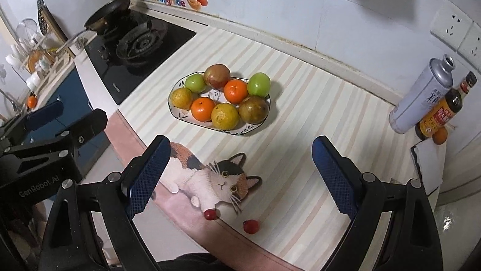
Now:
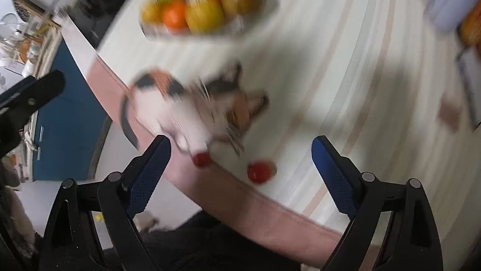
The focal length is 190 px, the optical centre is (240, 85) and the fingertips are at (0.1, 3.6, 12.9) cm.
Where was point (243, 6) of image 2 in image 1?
[254, 114]
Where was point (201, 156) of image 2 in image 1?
[209, 212]
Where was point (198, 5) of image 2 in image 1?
[221, 108]
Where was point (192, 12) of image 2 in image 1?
[217, 113]
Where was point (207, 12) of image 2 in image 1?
[228, 115]
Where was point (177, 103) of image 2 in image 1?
[195, 175]
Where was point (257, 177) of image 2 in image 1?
[249, 229]
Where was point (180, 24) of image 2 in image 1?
[206, 120]
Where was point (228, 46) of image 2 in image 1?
[237, 137]
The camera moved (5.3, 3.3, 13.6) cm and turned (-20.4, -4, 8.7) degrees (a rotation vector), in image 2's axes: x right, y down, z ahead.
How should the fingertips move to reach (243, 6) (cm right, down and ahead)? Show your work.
In image 1: (254, 114)
Lens distortion: too large to triangulate
Estimated depth ≈ 26.1 cm
Right of the camera ≈ 0.4 cm
Down from the camera ≈ -11.5 cm
Offset = (right, down, depth) - fingertips = (0.4, -11.5, 26.1) - (0.1, 3.6, 12.9) = (0.3, -15.1, 13.2) cm
Between the fingers? no
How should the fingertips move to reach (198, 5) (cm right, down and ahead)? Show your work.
In image 1: (221, 108)
Lens distortion: too large to triangulate
Estimated depth ≈ 27.0 cm
Right of the camera ≈ -6.6 cm
Down from the camera ≈ -12.4 cm
Offset = (right, down, depth) - fingertips = (-6.6, -12.4, 27.0) - (0.1, 3.6, 12.9) = (-6.7, -16.0, 14.1) cm
Between the fingers? no
